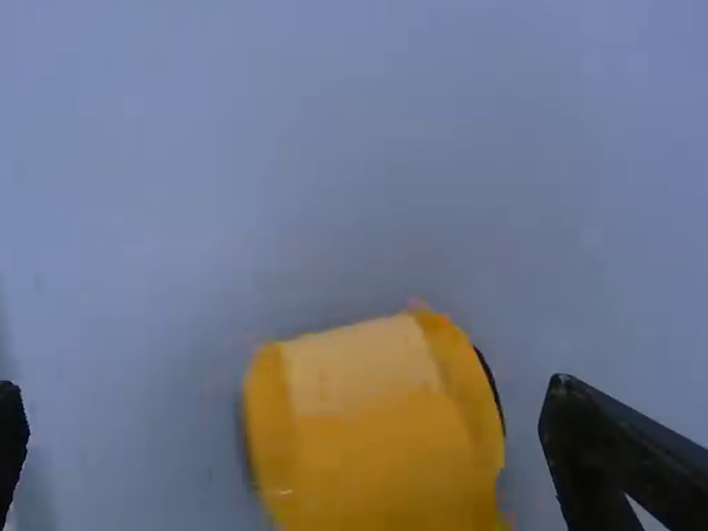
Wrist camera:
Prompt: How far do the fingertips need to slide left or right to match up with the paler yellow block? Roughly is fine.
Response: Right 2 centimeters.

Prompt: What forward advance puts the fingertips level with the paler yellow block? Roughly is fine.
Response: ~1 centimeter.

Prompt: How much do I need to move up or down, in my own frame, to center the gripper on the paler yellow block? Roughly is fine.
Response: Down 2 centimeters.

